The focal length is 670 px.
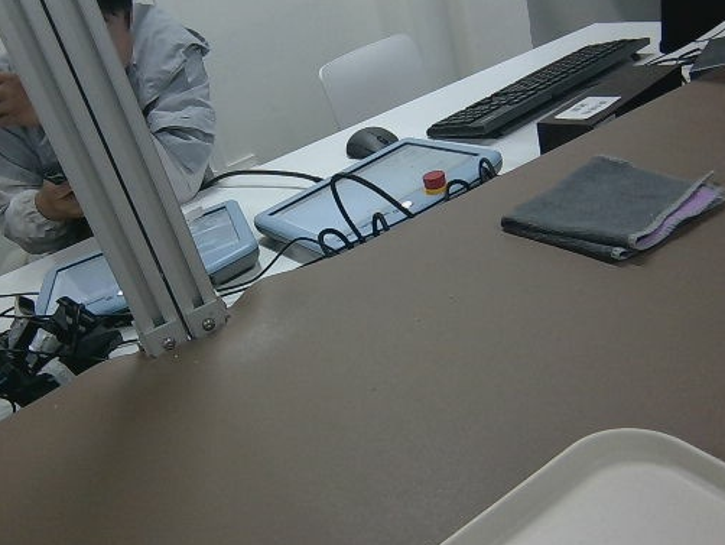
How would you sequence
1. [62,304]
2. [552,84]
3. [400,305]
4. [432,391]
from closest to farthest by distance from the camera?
[432,391]
[400,305]
[62,304]
[552,84]

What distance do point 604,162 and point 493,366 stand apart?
0.899 ft

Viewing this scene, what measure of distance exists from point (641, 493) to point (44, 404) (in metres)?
0.41

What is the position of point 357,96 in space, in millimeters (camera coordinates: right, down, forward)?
(-15, -497, 1897)

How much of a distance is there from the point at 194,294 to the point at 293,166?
2.396 feet

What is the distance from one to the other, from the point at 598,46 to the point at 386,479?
1.18 m

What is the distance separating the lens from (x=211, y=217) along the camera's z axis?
999 millimetres

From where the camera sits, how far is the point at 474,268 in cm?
51.5

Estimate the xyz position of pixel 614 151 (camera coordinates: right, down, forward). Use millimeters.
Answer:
(239, -115, 645)

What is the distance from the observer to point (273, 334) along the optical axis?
50.2 centimetres

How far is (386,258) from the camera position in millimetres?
567

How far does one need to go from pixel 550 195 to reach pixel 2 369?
560 millimetres

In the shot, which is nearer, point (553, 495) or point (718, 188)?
point (553, 495)

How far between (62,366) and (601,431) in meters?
0.56

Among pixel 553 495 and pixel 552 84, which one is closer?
pixel 553 495

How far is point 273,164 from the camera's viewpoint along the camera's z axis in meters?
1.27

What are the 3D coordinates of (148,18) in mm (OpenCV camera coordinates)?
(-419, -497, 1305)

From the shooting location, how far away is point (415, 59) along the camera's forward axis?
197.1 centimetres

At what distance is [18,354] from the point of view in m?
0.71

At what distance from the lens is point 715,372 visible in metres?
0.36

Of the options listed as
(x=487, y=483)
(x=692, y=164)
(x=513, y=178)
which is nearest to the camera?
(x=487, y=483)

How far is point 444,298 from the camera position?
488 mm

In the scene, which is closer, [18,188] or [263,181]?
[263,181]
